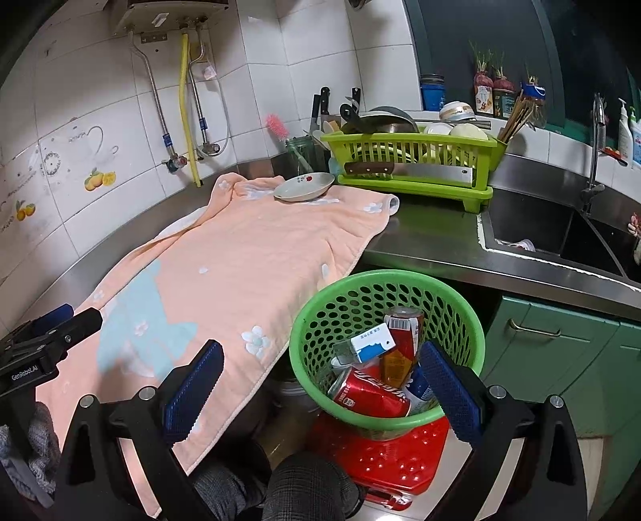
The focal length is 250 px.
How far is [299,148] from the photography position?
0.750 meters

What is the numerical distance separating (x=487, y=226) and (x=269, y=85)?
0.799 metres

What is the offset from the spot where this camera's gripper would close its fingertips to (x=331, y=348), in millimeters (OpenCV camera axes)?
(21, 103, 310)

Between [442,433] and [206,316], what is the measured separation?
0.497 meters

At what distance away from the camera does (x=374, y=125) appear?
50.4 centimetres

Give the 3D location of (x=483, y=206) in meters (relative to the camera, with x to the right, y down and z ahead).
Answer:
(0.408, -0.165, 0.499)

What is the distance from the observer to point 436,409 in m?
0.215

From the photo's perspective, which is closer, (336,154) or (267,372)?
(267,372)

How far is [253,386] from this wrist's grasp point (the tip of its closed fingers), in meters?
0.205

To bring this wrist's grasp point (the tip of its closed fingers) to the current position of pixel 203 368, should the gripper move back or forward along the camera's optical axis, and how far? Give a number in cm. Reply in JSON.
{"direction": "back", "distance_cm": 4.3}

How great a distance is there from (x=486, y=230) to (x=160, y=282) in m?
0.690

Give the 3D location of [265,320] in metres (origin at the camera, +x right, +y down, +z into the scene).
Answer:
(-0.073, 0.064, 0.325)

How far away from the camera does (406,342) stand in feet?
1.204

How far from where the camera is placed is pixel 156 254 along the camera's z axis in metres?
0.558

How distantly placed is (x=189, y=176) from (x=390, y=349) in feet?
2.490

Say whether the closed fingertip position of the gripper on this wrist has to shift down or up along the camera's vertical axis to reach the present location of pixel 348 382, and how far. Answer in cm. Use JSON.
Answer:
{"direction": "down", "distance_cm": 11.0}

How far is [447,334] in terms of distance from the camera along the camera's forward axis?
36.6 centimetres

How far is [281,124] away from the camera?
2.281 feet

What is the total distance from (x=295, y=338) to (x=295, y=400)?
59.1 cm

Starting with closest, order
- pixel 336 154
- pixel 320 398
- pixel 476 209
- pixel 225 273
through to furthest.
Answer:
1. pixel 320 398
2. pixel 225 273
3. pixel 476 209
4. pixel 336 154

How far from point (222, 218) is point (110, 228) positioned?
1.118 feet

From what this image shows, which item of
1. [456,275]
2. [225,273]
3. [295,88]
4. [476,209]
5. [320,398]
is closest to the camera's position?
[320,398]

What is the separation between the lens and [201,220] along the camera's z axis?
65.6 centimetres

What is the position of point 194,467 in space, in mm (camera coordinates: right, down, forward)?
(-145, 226, 191)

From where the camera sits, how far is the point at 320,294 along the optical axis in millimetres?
398

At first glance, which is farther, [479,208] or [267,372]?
[479,208]

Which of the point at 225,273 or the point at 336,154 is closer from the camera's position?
the point at 225,273
